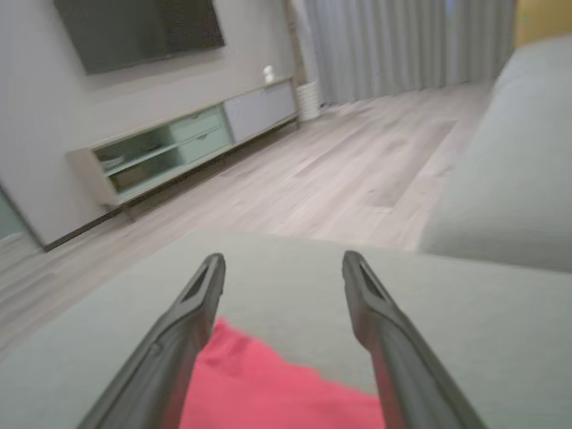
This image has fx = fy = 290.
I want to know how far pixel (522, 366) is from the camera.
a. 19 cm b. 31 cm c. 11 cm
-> a. 19 cm
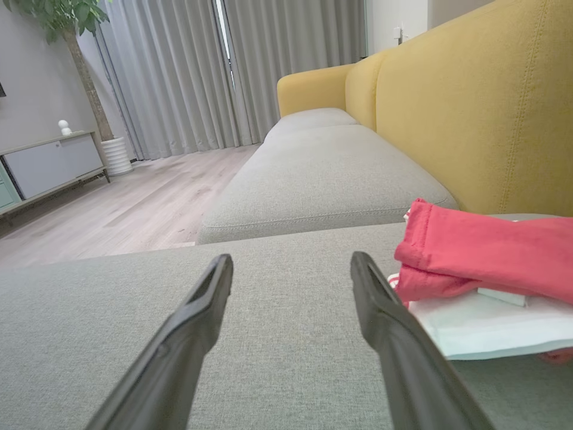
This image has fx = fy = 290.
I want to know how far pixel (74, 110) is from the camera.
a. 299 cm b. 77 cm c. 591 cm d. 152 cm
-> a. 299 cm
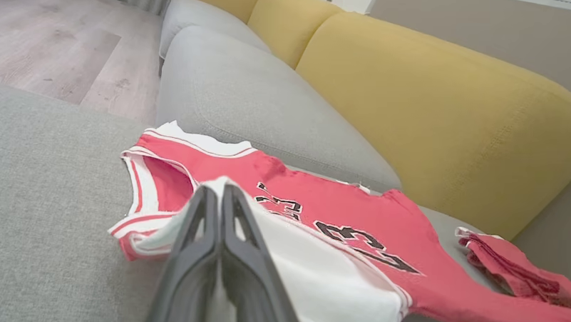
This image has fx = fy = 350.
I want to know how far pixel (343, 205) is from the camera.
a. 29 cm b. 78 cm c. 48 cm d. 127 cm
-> c. 48 cm
